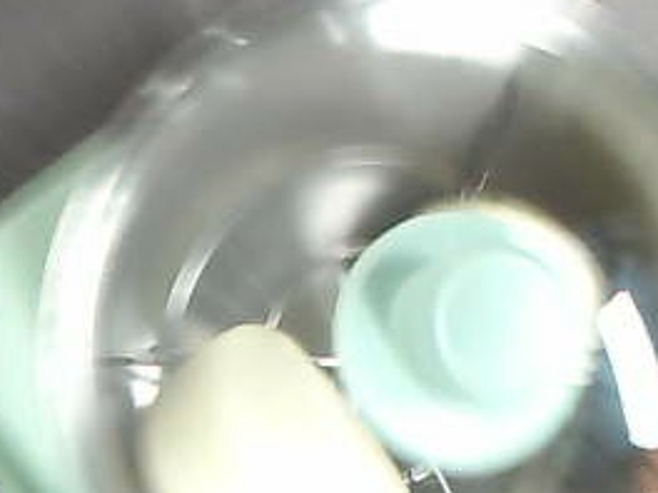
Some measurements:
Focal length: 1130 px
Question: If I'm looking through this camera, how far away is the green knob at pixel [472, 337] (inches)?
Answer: Roughly 7.4 inches

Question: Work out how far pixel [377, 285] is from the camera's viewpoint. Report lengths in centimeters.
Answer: Roughly 20.7 centimeters

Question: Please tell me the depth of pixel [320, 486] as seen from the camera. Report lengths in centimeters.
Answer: Roughly 22.7 centimeters

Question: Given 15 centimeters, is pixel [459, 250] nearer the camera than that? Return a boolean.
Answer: False

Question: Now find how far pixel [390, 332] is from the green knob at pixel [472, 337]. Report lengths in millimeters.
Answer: Roughly 20 millimeters

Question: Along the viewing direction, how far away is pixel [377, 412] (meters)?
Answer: Roughly 0.208 meters

